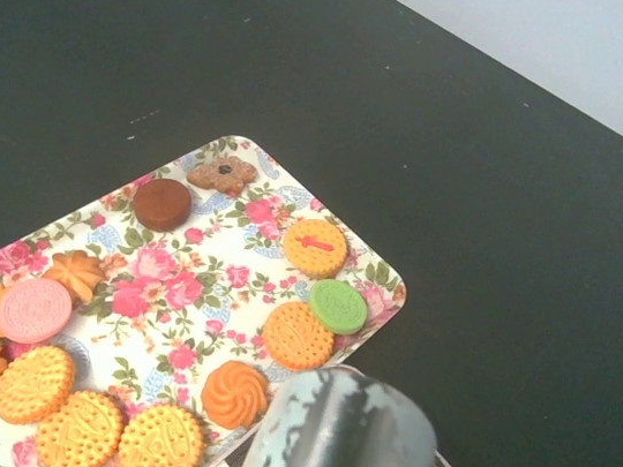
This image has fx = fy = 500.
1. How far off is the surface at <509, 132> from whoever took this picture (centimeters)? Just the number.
51.7
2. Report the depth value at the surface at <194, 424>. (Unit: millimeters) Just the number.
294
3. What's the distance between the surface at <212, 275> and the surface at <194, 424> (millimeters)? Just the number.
111
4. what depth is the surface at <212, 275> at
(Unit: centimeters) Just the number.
36.7
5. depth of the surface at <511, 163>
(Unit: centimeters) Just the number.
49.0
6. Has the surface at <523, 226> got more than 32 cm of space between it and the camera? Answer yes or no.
Yes.
